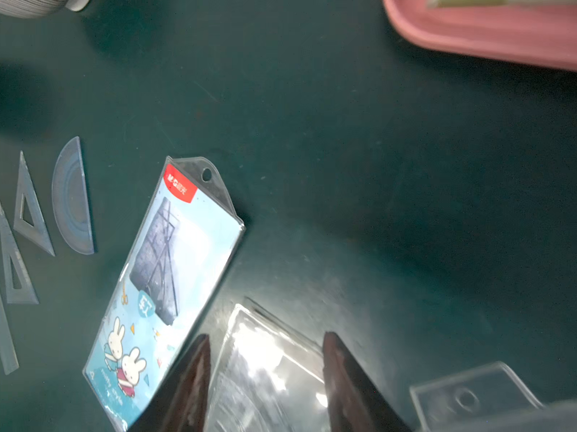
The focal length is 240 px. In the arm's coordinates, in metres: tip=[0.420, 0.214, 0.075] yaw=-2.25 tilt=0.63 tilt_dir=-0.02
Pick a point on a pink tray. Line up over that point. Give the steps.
Pink tray: pixel (527, 38)
Spot straight below the gripper: (303, 302)
Gap right in the image ≈ 0.096 m
Gap up in the image ≈ 0.118 m
Image right, in the arm's axes = (cos(yaw), sin(yaw)) = (cos(-2.25), sin(-2.25)) = (-0.628, -0.778)
Image up, in the arm's axes = (-sin(yaw), cos(yaw)) = (0.778, -0.628)
Move = gap right × image right + gap up × image up = 0.096 × (-0.628, -0.778) + 0.118 × (0.778, -0.628) = (0.032, -0.149) m
Target = tip + move = (0.420, 0.214) + (0.032, -0.149) = (0.452, 0.065) m
Length of the move = √(0.032² + (-0.149)²) = 0.152 m
Lined up before moving (within 0.02 m)? 0.152 ≥ 0.02, so no
